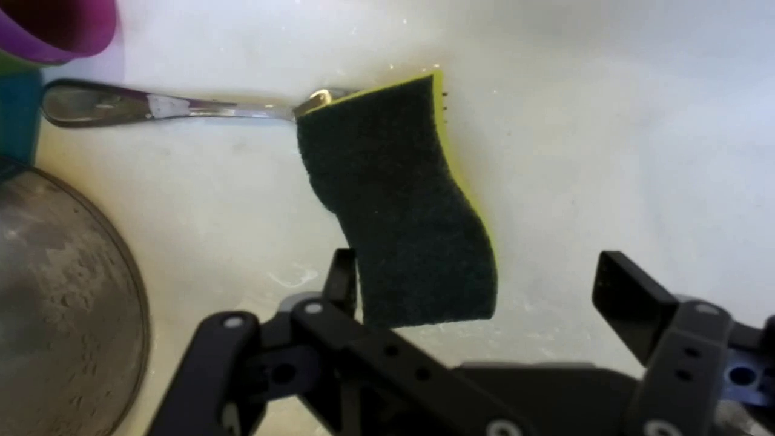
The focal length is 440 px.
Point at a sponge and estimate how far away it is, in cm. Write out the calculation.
Pixel: (372, 137)
Opposite edges: (364, 91), (432, 323)
Size in the image = sqrt((432 - 364)^2 + (323 - 91)^2) = 242 px
Real size ≈ 11.7 cm
Depth = focal length * real size / size in the image = 440 * 11.7 / 242 = 21.3 cm
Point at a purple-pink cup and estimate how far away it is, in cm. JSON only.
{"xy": [57, 31], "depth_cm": 20.9}
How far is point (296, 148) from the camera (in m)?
0.234
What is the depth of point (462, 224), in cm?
21.0
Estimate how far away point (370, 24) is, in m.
0.224
